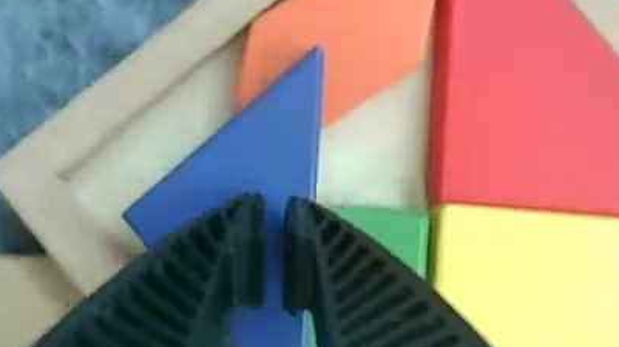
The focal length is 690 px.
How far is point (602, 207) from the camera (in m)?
0.14
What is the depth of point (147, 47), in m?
0.14
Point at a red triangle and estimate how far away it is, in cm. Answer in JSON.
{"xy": [544, 122], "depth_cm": 14.3}
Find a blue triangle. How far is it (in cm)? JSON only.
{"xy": [266, 153], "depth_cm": 12.5}
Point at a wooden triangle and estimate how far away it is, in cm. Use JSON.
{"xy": [575, 296], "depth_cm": 13.9}
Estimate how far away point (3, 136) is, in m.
0.14
